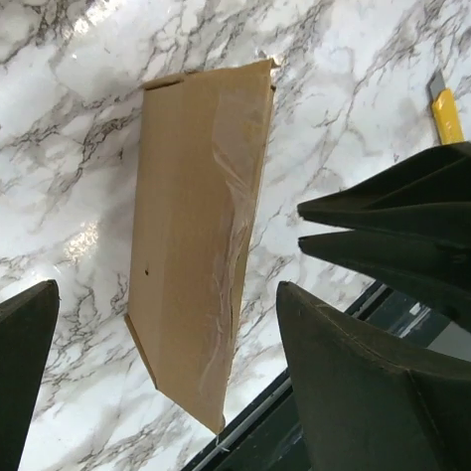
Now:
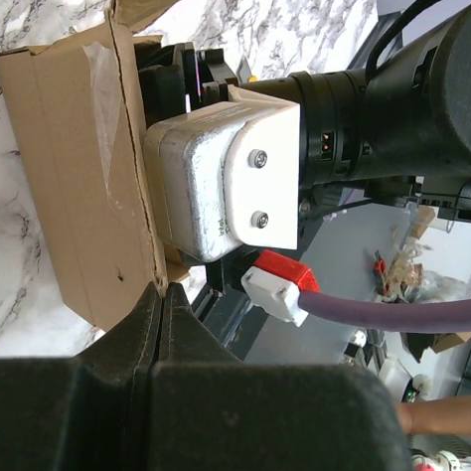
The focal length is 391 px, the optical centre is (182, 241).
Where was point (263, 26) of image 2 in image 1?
[470, 32]
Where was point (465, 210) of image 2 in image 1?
moved
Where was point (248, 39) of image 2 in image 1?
[447, 48]
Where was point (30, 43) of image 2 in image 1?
[225, 67]
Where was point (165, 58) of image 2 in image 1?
moved
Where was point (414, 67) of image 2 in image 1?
moved
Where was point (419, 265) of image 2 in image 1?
out of view
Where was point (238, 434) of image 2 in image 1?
on the gripper
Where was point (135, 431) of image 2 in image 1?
on the gripper
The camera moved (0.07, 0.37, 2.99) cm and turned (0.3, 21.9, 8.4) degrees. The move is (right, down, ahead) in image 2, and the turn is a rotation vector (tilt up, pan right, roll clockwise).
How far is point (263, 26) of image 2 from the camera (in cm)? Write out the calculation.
Match in image 1: (470, 32)
Lens distortion: small
Without the rotation = (470, 32) rotated by (-0.3, -21.9, -8.4) degrees = (257, 44)
Shift in y = 44 - 26 = 18 px
Pixels from centre = 44 - 241 = -197 px
Depth = (focal length * move down - pixels from centre * move ahead) / shift = (391 * 0.37 - (-197) * 2.99) / 18 = (144.67 - (-589.03)) / 18 = 733.7 / 18 = 40.8 cm
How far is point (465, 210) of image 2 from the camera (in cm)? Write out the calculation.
Match in image 1: it moved, so can't triangulate
Estimated depth: about 20.1 cm
